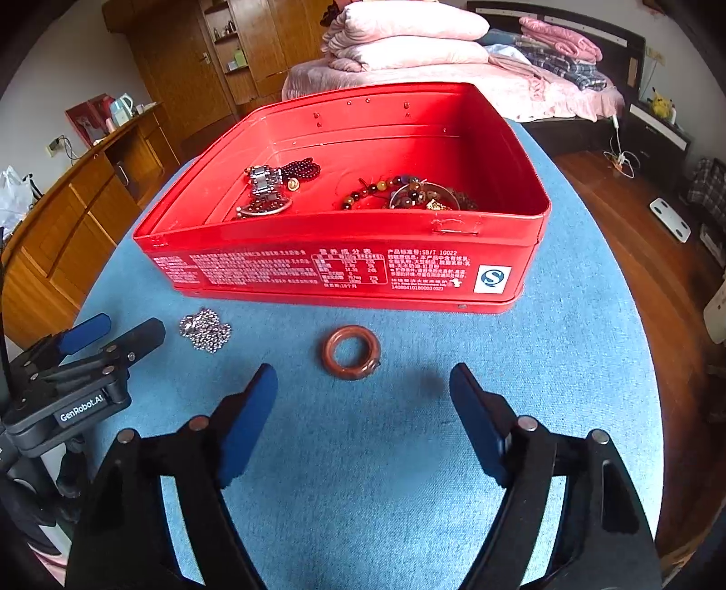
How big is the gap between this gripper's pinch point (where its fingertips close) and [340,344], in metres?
0.025

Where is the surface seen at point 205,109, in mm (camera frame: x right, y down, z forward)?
(-2036, -2422, 2534)

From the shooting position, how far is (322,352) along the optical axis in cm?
13.9

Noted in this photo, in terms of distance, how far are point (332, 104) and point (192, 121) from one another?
382.2 centimetres

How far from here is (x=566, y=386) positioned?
0.109 m

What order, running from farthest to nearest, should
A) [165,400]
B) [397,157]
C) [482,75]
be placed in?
[482,75] > [397,157] > [165,400]

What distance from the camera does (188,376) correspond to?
15.0 centimetres

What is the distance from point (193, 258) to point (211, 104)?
387.5 centimetres

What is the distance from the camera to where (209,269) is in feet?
0.493

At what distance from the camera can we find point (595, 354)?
4.48 inches

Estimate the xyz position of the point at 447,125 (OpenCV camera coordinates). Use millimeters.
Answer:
(90, -186, 252)

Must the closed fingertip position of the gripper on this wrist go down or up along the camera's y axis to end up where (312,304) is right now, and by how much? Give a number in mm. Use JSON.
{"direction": "up", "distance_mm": 32}

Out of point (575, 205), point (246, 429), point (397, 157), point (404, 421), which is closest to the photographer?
point (246, 429)

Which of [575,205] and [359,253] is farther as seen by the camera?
[575,205]

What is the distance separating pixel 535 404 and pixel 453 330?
0.059 m

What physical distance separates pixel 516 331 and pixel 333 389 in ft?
0.328

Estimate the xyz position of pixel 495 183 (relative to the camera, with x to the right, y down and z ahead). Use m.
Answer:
(0.096, -0.083, 0.175)

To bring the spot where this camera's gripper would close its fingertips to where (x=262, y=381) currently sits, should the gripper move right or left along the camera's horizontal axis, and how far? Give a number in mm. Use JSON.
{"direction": "left", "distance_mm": 39}

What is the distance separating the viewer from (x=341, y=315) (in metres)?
0.157

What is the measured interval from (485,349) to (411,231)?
72 mm

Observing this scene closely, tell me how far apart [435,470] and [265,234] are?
0.426 ft

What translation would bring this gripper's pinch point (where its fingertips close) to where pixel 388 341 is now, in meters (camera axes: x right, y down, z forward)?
(0.011, -0.014, 0.014)

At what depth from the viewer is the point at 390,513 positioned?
3.70 inches

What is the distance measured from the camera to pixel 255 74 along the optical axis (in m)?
2.168

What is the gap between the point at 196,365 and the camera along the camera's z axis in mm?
154

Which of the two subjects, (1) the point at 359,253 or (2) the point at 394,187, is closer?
(1) the point at 359,253

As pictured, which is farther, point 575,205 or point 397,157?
point 397,157
